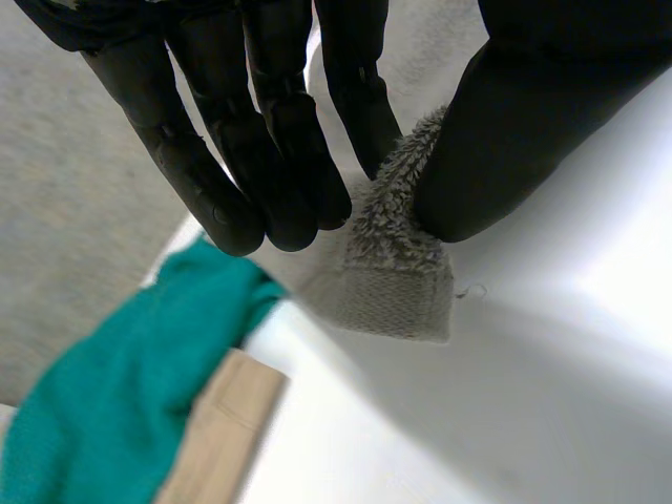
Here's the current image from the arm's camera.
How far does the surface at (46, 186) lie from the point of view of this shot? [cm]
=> Maybe 56.6 cm.
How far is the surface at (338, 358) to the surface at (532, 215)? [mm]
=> I'd say 140 mm.
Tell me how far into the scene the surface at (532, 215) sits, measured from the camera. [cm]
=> 22.8 cm.
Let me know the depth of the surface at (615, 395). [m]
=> Looks like 0.165 m.
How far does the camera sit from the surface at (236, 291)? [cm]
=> Roughly 32.2 cm.
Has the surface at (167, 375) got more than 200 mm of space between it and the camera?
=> yes
